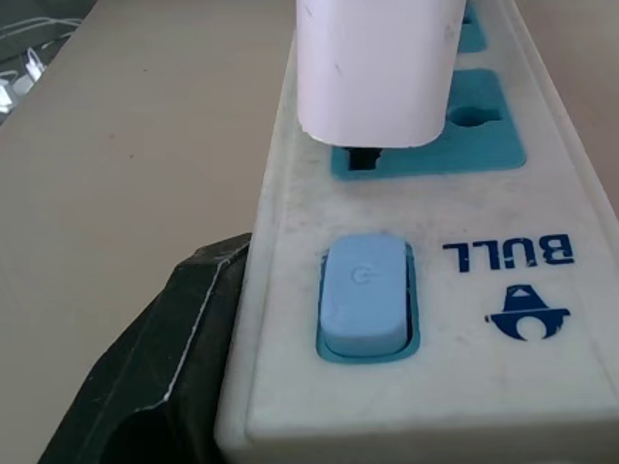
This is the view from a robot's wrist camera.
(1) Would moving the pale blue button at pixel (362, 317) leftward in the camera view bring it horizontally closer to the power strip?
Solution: no
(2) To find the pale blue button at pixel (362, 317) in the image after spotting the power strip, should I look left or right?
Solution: left
